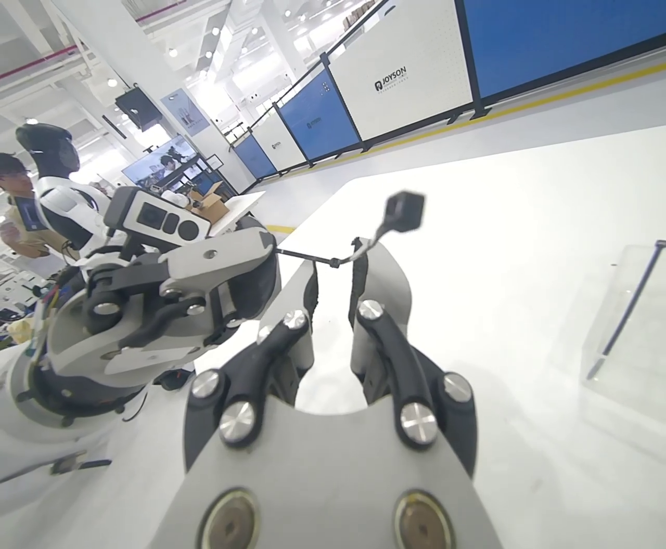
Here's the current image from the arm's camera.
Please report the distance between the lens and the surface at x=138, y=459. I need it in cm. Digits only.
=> 128
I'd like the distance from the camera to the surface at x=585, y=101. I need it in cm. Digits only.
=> 151
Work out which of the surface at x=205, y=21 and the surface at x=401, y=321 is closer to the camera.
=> surface at x=401, y=321
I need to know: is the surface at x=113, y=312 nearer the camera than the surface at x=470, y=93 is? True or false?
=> True.
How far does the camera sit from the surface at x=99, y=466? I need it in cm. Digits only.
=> 141
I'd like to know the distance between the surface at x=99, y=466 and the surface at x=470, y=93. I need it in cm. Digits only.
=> 391
